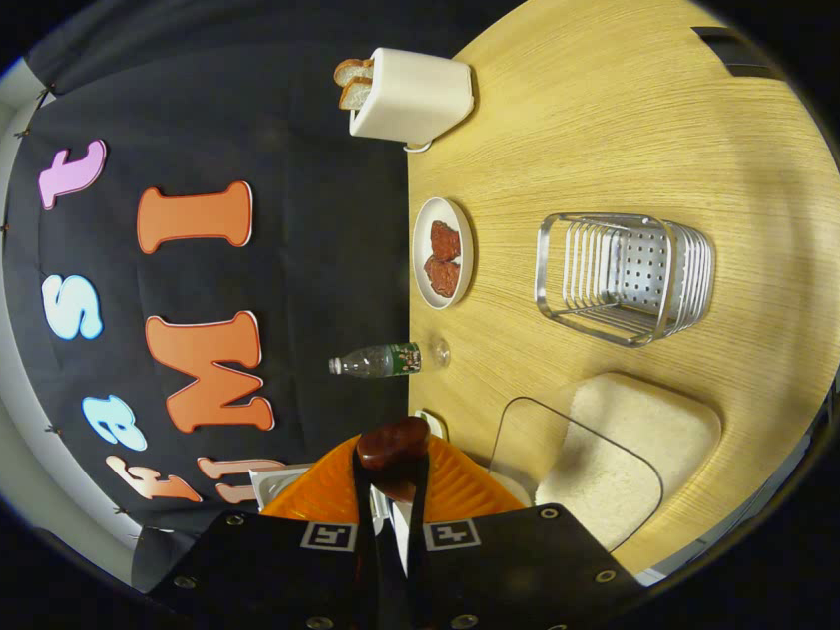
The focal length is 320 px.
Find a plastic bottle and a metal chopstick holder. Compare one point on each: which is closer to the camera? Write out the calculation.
Plastic bottle: at (379, 362), depth ≈ 53.4 cm
Metal chopstick holder: at (625, 277), depth ≈ 21.8 cm
Compare the depths: 21.8 < 53.4
Closer: metal chopstick holder
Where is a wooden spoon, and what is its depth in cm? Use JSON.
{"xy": [393, 441], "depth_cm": 11.3}
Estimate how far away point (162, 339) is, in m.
0.64
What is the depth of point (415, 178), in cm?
66.0
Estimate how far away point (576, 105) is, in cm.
22.2
